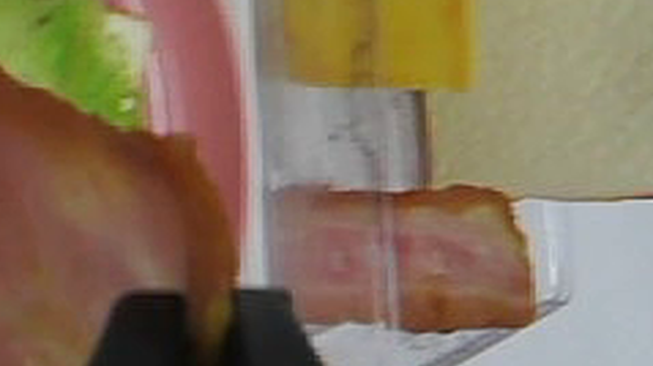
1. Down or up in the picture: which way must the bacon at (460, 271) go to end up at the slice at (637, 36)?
up
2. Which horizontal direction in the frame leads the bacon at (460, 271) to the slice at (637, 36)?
right
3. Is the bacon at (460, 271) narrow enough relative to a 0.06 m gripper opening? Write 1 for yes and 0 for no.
1
